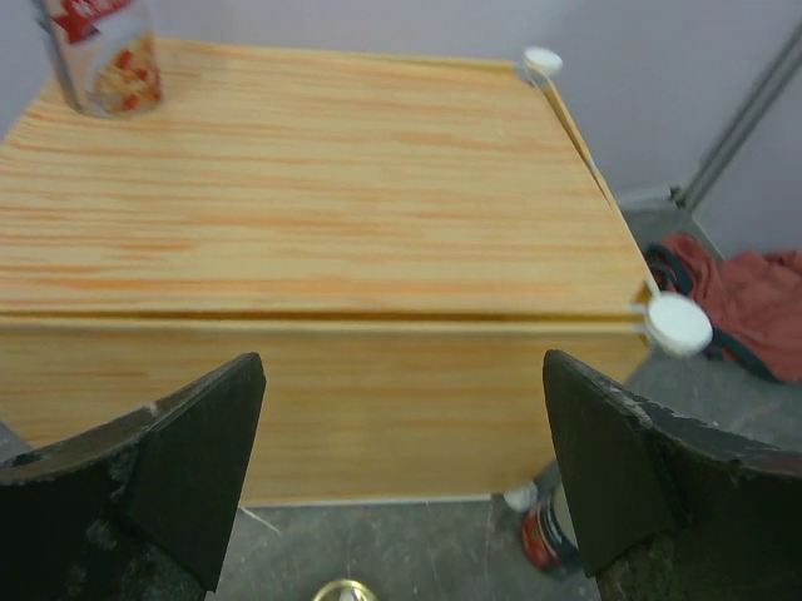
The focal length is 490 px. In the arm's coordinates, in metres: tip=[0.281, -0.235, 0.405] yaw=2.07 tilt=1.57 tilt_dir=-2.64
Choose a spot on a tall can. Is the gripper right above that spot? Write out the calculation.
Tall can: pixel (98, 40)
Spot straight below the gripper: (354, 580)
Error right in the picture ~ -0.191 m
Error up in the picture ~ 0.245 m
Picture right, in the arm's axes = (cos(yaw), sin(yaw)) = (cos(2.07), sin(2.07)) = (-0.479, 0.878)
Picture up, in the arm's axes = (-sin(yaw), cos(yaw)) = (-0.878, -0.479)
Move = error right * picture right + error up * picture up = -0.191 * (-0.479, 0.878) + 0.245 * (-0.878, -0.479) = (-0.124, -0.285) m
New position = tip + move = (0.281, -0.235) + (-0.124, -0.285) = (0.157, -0.520) m
Length of the move = sqrt((-0.124)**2 + (-0.285)**2) = 0.311 m
Lined up (within 0.02 m)? 0.311 >= 0.02, so no
